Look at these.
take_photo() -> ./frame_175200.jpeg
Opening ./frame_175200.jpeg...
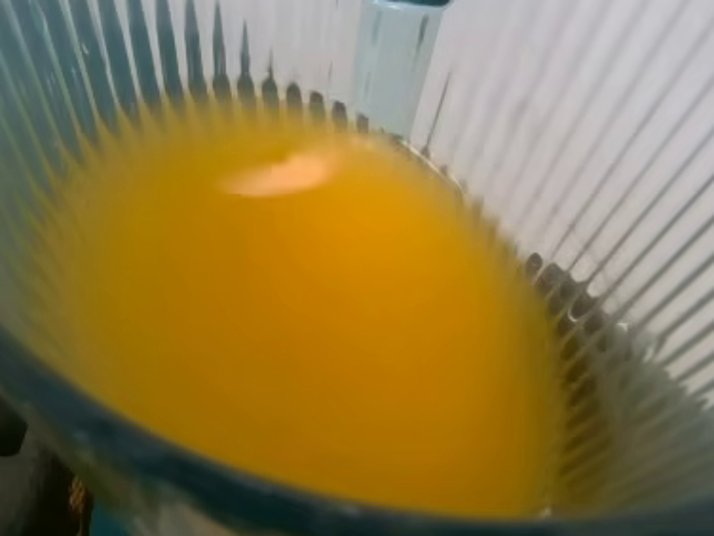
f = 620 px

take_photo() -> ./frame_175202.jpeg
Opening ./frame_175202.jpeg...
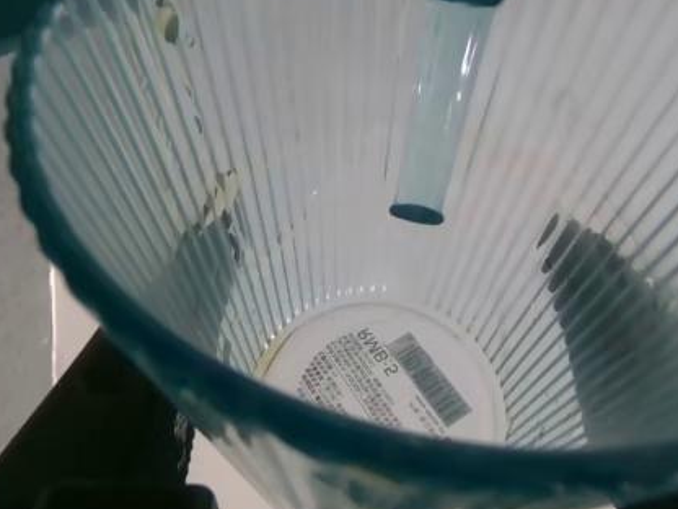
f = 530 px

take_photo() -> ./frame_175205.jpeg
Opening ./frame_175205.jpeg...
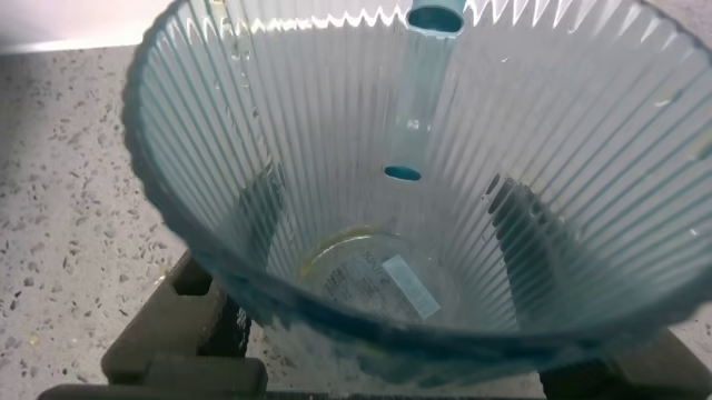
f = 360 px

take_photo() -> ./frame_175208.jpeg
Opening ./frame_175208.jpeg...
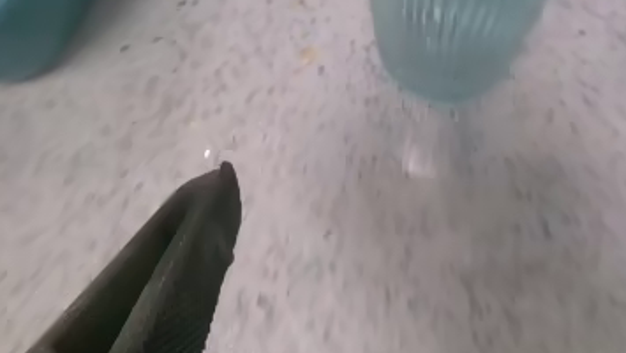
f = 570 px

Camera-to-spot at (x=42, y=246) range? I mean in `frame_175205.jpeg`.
14.9 cm.
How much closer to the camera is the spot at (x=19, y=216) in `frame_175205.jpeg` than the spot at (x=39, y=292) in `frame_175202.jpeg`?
31.5 cm.
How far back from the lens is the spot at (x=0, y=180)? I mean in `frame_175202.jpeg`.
32.0 cm.
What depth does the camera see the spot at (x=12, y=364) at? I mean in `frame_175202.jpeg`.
50.3 cm.
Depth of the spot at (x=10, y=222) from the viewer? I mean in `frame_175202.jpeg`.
35.5 cm.
